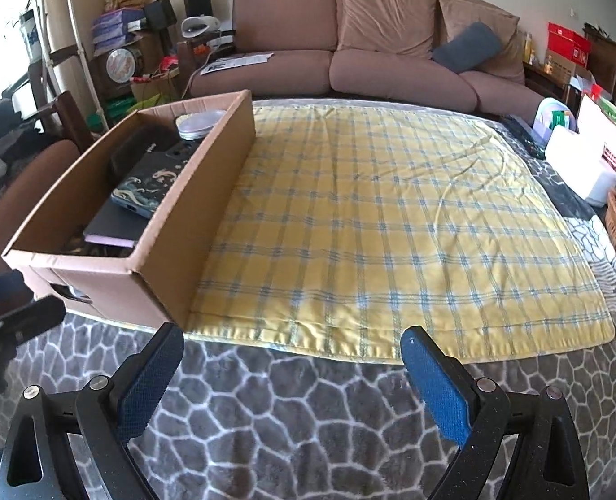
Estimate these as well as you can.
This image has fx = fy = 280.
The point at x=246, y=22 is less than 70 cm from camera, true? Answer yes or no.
No.

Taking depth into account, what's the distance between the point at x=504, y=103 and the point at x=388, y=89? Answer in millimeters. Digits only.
544

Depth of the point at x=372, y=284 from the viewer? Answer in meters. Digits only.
0.243

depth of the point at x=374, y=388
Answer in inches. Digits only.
7.2

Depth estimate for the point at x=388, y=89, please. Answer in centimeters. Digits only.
90.1

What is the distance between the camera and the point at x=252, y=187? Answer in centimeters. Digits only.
34.2

